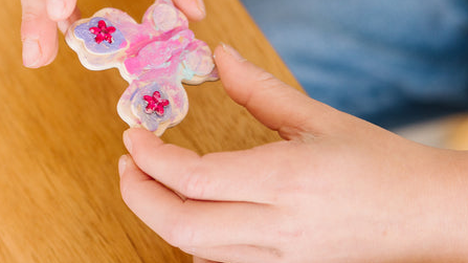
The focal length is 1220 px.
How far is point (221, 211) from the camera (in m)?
0.449
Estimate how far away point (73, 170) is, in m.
0.485
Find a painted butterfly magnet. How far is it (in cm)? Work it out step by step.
Location: (146, 60)
Edges: (88, 18), (187, 100)
Apparent span = sqrt((187 - 88)^2 + (100 - 18)^2) = 129 px
Actual span ≈ 5.1 cm
Distance from the camera = focal length * actual span / apparent span = 1220 * 5.1 / 129 = 48.2 cm
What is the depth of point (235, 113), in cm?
49.6
